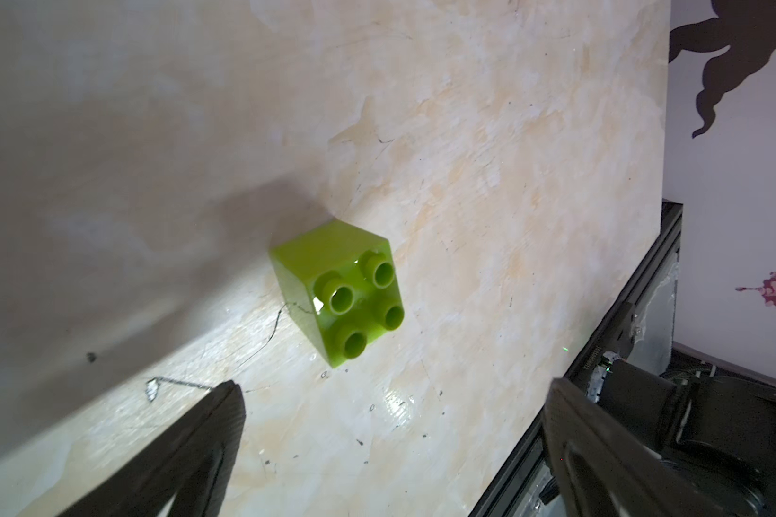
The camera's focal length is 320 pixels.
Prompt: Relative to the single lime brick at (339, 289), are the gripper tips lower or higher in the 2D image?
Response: lower

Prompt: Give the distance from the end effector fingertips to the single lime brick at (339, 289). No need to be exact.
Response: 3cm

